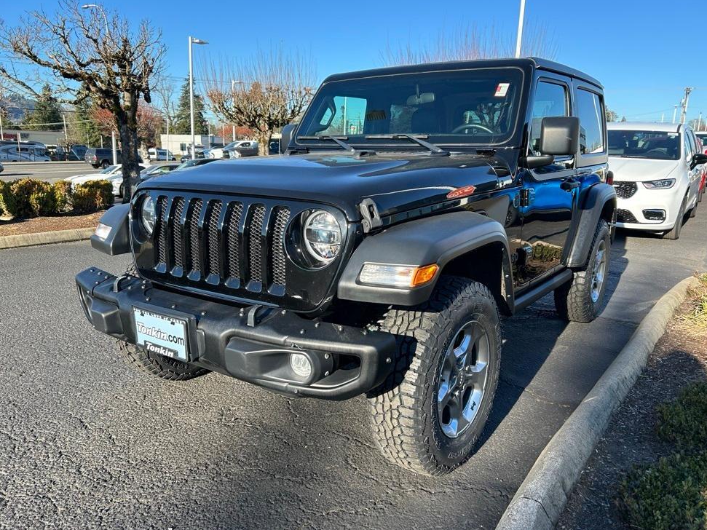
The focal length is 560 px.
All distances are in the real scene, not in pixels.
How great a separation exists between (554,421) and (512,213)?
1240mm

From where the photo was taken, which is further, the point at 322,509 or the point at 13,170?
the point at 13,170

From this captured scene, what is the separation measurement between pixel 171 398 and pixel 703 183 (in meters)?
14.1

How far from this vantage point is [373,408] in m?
2.52

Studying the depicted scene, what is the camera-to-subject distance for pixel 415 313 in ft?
8.02

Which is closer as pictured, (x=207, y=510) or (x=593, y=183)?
(x=207, y=510)

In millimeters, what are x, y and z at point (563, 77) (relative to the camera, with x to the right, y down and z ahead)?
(1541, -1373, 4164)

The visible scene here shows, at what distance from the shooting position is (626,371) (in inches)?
139

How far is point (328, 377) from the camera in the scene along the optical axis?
2.28 metres

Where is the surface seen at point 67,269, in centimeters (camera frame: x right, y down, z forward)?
(-340, 6, 668)

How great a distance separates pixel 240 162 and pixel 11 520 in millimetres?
1940

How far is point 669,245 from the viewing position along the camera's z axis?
9.27m

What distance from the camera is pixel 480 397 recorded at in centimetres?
292

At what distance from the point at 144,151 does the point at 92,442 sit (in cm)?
4985

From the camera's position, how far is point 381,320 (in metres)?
2.50

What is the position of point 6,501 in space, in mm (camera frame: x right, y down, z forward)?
(-1493, 1021, 2409)

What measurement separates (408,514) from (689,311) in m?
3.80

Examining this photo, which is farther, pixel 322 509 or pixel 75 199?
pixel 75 199

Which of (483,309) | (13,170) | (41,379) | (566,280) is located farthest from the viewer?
(13,170)

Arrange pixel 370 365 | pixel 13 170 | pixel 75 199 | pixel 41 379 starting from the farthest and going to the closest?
1. pixel 13 170
2. pixel 75 199
3. pixel 41 379
4. pixel 370 365

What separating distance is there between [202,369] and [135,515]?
4.66 ft

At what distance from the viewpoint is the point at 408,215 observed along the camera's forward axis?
2.53 meters

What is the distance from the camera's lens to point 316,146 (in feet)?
12.9
